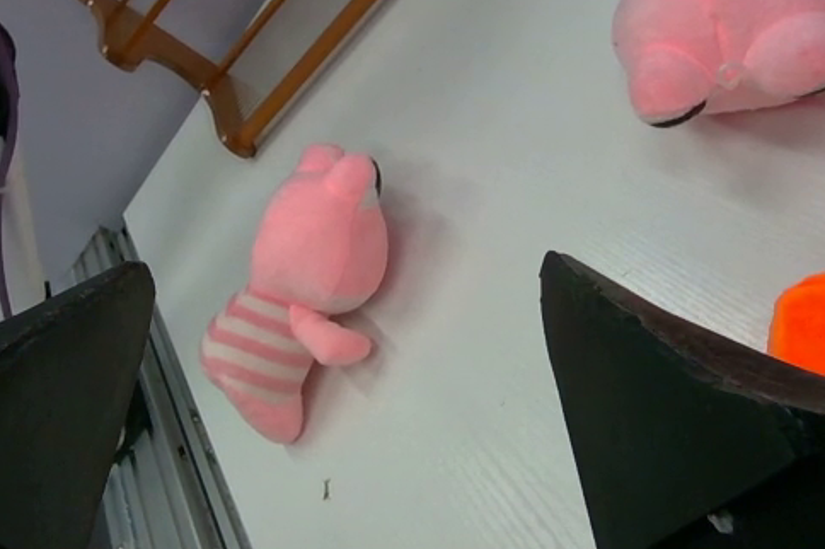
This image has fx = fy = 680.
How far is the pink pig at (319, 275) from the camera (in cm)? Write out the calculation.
True size ≈ 18.8 cm
Opposite edges: (249, 422), (374, 164)
Apparent size = sqrt((374 - 249)^2 + (422 - 164)^2) = 287 px
Distance from the camera = focal length * true size / apparent size = 680 * 18.8 / 287 = 44.5 cm
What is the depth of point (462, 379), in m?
0.386
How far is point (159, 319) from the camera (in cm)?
67.7
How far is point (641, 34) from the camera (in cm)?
31.1
